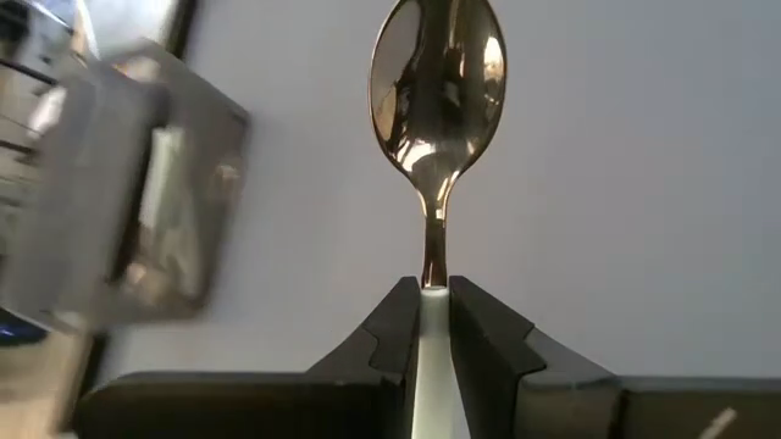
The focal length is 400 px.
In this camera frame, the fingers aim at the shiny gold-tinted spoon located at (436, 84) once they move up.
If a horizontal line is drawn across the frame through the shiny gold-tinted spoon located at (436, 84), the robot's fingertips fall below it.
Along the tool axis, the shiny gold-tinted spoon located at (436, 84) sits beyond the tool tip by 10 millimetres.
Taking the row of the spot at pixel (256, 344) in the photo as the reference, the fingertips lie above it.
